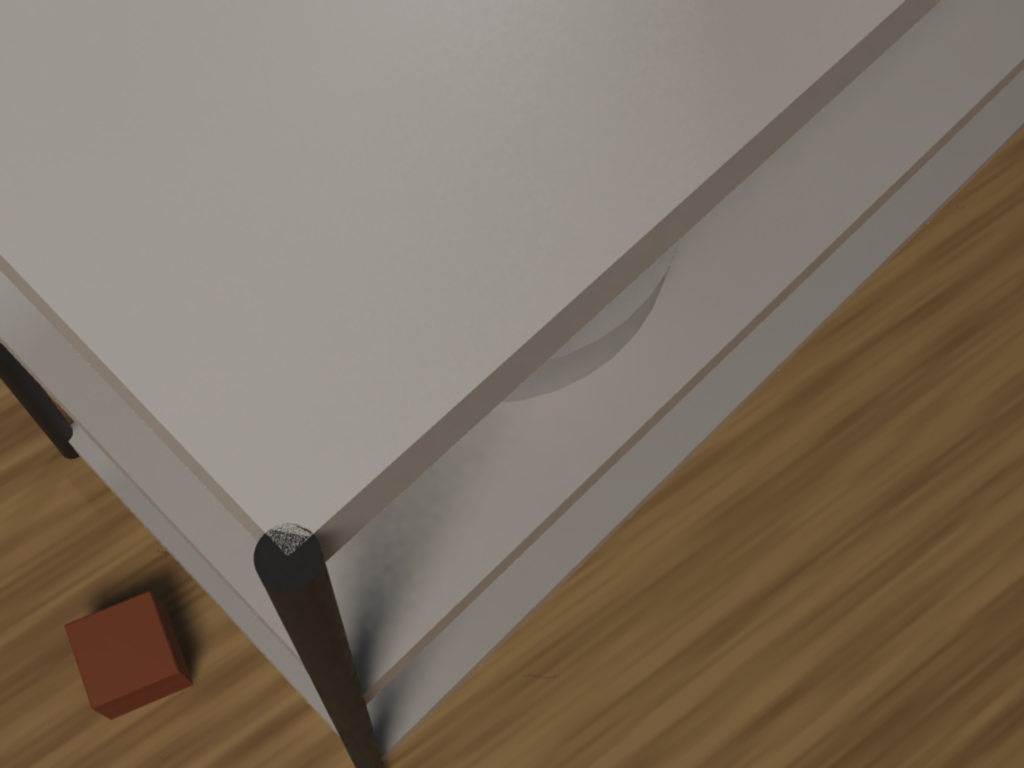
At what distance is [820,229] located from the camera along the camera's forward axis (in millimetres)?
361

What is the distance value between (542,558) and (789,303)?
142 millimetres

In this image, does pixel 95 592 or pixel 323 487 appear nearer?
pixel 323 487

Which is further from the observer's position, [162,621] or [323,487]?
[162,621]

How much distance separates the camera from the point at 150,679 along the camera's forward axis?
43.7 cm

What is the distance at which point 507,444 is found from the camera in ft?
1.092

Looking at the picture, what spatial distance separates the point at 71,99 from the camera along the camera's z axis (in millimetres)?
192

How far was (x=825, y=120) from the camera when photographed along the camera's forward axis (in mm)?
374

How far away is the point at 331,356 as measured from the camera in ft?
0.591

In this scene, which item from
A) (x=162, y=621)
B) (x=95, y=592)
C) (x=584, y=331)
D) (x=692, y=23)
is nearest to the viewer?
(x=692, y=23)

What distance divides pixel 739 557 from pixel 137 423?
9.88 inches

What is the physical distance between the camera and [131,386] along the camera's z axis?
6.96 inches

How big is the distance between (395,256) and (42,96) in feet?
0.188

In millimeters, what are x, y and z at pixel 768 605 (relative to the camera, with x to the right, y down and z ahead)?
(95, 82, 490)

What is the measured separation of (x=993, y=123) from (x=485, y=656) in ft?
1.007

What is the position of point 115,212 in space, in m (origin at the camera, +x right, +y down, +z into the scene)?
(-0.056, -0.024, 0.186)

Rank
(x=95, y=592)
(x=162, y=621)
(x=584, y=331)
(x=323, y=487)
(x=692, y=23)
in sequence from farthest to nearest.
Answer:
(x=95, y=592) > (x=162, y=621) > (x=584, y=331) > (x=692, y=23) > (x=323, y=487)

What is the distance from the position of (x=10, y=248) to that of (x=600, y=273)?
8.2 centimetres

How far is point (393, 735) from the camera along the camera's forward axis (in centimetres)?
44.8

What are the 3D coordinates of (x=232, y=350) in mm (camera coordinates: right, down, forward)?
(-38, -5, 180)

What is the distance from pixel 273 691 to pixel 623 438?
19.8 centimetres

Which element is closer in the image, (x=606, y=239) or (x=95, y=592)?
(x=606, y=239)

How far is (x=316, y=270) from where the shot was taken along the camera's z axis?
0.606 ft
